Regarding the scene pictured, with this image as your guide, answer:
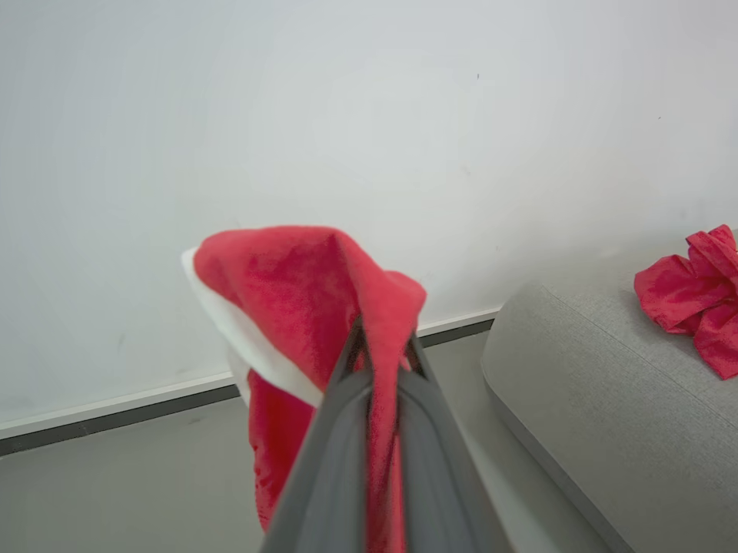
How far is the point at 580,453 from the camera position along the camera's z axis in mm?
510

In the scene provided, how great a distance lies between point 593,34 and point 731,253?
0.487 meters

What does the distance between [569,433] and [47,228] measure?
0.768 m

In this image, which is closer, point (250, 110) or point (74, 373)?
point (250, 110)

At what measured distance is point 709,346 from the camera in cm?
41.7

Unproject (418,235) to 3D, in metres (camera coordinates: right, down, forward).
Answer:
(0.097, -0.080, 0.735)

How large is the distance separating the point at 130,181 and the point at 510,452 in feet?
2.486

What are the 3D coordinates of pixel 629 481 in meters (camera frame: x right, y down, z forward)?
(0.329, 0.260, 0.446)

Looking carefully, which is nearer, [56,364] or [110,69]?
[110,69]

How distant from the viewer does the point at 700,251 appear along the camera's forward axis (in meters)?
0.430

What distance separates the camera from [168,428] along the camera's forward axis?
2.203ft

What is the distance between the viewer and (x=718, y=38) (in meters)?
0.793

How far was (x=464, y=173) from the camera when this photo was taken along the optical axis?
706mm

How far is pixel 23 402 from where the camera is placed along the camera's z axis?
573mm

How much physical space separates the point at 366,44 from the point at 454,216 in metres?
0.346

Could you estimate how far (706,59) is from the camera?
2.666 ft

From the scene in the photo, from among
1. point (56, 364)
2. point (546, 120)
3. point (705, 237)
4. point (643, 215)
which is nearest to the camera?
point (705, 237)

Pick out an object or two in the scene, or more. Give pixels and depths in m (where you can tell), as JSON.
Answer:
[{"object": "red garment", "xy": [296, 283]}, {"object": "seat", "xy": [611, 385], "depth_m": 0.467}]
